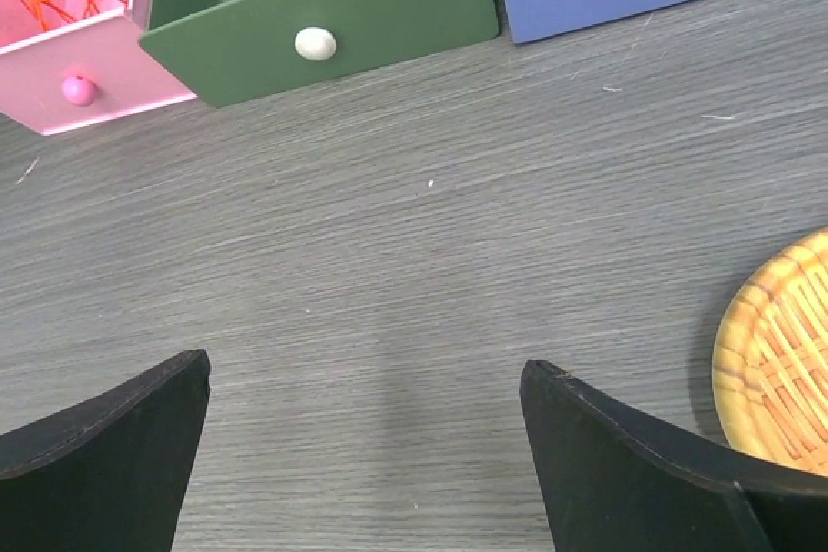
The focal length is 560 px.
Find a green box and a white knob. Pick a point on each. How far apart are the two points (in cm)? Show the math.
Green box: pixel (219, 36), depth ≈ 28.9 cm
White knob: pixel (315, 43), depth ≈ 28.4 cm
Gap in the image plane ≈ 5.1 cm
Depth gap = 28.9 − 28.4 = 0.5 cm
Distance = √(gap in the image plane² + depth gap²) = √(5.1² + 0.5²) = 5.1 cm
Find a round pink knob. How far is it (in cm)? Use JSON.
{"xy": [79, 90], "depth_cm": 34.2}
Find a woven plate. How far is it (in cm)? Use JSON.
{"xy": [772, 338], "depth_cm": 19.7}
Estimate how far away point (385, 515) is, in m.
0.254
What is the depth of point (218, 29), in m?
0.285
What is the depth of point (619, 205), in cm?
25.0
